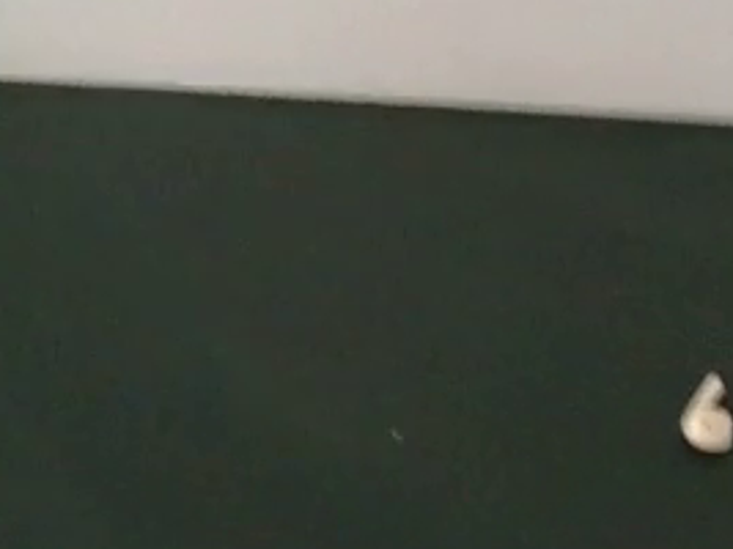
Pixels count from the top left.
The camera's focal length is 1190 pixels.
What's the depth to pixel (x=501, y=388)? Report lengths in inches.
Approximately 18.9 in.

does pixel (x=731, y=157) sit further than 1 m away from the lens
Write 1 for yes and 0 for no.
0

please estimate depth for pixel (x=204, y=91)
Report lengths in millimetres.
Close to 659 mm.

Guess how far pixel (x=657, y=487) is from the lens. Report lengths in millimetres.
Depth: 432 mm.

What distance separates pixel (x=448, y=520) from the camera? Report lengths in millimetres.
447 mm, roughly.

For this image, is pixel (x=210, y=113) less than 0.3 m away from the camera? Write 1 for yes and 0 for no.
0

